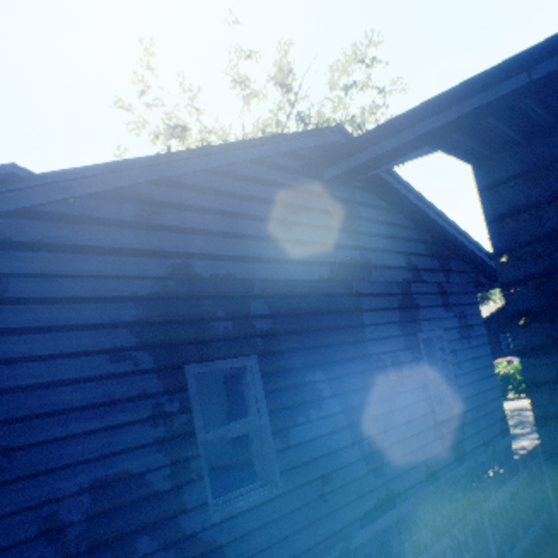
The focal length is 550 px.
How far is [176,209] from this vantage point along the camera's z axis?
6.33 m

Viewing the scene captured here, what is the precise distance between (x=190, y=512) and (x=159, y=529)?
353mm

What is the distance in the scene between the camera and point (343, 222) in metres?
8.69

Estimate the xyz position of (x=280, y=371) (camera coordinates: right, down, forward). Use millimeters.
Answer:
(52, 1153, 6772)

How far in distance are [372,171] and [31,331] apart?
10.4 feet

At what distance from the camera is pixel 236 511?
5.72m

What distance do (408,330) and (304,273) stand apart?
8.78ft

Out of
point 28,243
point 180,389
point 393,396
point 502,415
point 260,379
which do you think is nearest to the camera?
point 28,243

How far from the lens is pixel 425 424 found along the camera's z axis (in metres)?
8.85

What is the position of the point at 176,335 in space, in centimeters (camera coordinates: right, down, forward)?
(-103, 60, 585)

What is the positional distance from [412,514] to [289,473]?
2.87m

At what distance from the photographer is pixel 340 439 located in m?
7.21

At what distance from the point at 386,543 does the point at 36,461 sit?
5.01 meters

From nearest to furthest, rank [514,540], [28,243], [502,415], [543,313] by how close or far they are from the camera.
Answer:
1. [543,313]
2. [28,243]
3. [514,540]
4. [502,415]

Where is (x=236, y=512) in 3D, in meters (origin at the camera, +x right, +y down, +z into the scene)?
(-0.42, 2.46, 5.73)

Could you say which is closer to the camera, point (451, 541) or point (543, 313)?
point (543, 313)

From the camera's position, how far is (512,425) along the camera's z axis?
735 inches

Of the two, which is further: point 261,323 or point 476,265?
point 476,265

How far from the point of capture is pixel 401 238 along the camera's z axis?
9.96m

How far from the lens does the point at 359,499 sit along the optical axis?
715 centimetres

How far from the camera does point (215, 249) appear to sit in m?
6.57

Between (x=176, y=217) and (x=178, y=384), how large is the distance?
1.85 metres

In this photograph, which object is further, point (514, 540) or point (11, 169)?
point (11, 169)
